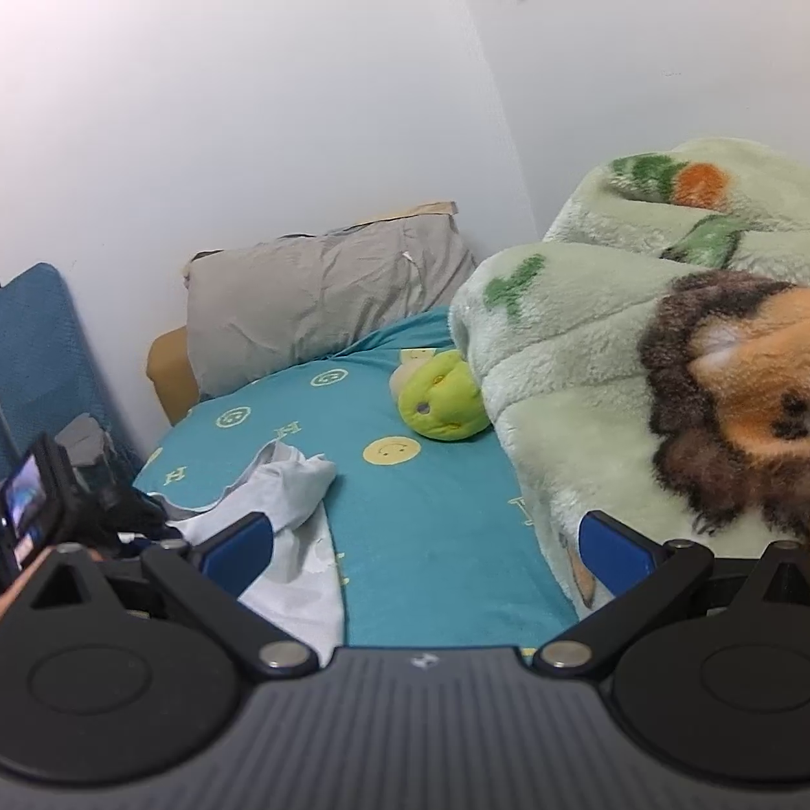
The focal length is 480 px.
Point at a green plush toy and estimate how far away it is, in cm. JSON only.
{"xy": [438, 402], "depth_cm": 56.9}
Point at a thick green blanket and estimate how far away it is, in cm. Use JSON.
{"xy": [581, 337], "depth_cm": 19.7}
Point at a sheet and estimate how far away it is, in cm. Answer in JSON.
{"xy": [438, 517], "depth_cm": 44.5}
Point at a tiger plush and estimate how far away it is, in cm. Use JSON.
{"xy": [807, 415], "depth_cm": 12.4}
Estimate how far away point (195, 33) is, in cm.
89.3
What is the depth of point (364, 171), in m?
1.134
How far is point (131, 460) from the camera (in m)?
1.135
